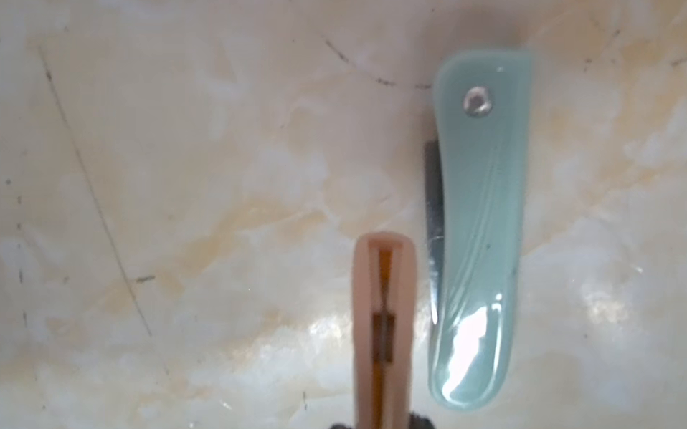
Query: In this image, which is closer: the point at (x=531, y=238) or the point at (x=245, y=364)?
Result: The point at (x=531, y=238).
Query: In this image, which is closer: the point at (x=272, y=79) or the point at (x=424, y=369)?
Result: The point at (x=272, y=79).
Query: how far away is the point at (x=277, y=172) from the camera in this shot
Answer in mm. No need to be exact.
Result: 131 millimetres.
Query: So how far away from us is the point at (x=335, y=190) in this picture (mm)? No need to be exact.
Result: 129 millimetres.
